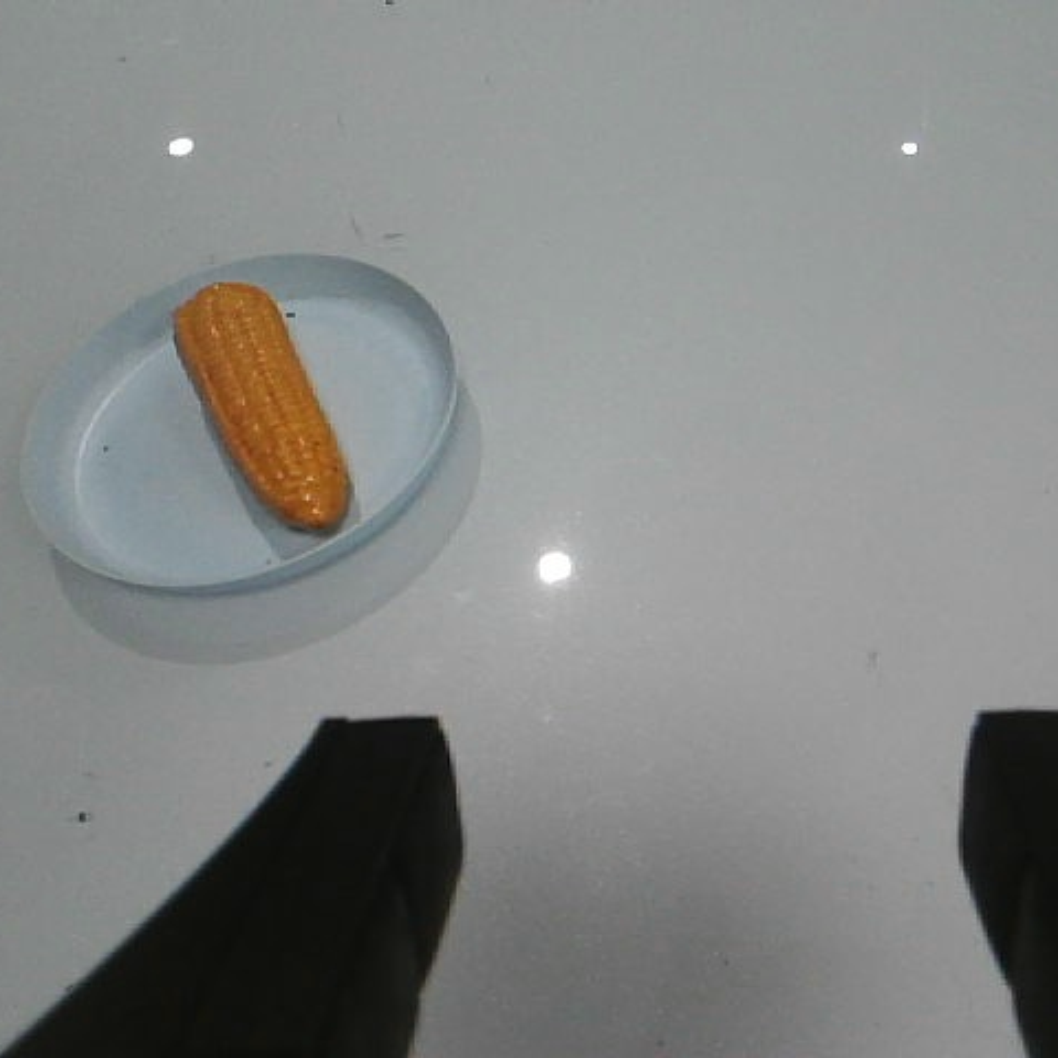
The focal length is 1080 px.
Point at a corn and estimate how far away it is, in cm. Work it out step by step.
Pixel: (236, 351)
Opposite edges: (220, 430), (311, 390)
Apparent span = √((311 − 220)² + (430 − 390)²) = 99 px
True span ≈ 3.8 cm
Depth = focal length × true span ÷ apparent span = 1080 × 3.8 ÷ 99 = 41.5 cm
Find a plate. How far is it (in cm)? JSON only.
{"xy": [133, 490], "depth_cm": 46.8}
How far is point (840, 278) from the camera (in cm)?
51.3
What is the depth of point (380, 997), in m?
0.085
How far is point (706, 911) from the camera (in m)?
0.353
